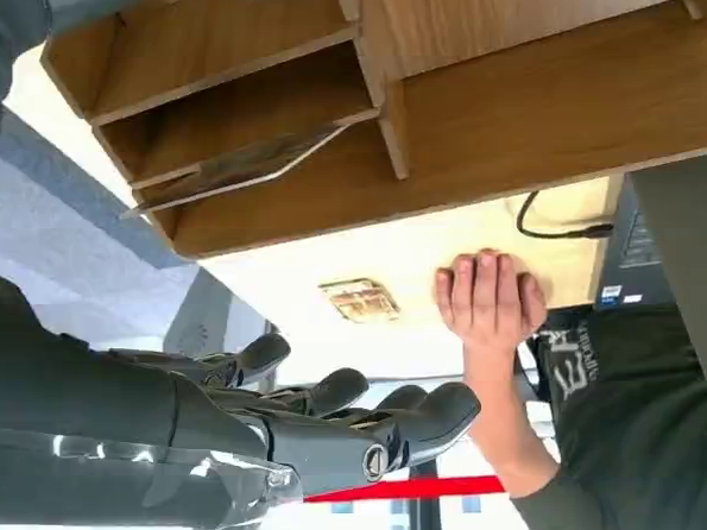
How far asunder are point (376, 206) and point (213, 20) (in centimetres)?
8.2

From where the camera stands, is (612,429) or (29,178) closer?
(612,429)

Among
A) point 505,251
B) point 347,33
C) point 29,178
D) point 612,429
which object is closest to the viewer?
point 347,33

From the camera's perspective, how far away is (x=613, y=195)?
15.04 inches

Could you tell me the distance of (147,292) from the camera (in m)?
2.249

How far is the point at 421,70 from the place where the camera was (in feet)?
0.635

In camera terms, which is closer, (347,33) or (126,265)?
(347,33)

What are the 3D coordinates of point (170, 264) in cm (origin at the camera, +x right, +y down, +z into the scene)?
(-72.7, -0.2, 201.6)

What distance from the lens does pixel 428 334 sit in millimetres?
645

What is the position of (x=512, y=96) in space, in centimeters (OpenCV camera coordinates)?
(5.3, -5.6, 17.2)

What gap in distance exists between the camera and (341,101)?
162 mm

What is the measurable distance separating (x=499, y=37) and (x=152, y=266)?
2.044 meters

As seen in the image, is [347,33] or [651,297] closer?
[347,33]

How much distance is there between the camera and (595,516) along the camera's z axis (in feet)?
2.269

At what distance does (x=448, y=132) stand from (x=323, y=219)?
0.168 ft

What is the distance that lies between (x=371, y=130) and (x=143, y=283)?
2.183 metres

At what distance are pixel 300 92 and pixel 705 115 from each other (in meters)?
0.119

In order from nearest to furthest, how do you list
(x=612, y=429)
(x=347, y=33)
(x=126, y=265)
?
1. (x=347, y=33)
2. (x=612, y=429)
3. (x=126, y=265)

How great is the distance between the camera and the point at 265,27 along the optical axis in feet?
0.508

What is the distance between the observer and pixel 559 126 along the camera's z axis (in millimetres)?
159

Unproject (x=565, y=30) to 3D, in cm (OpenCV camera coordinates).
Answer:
(7.2, -8.1, 17.8)

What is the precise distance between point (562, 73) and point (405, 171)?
2.39 inches

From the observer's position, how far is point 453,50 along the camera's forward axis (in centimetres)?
18.7
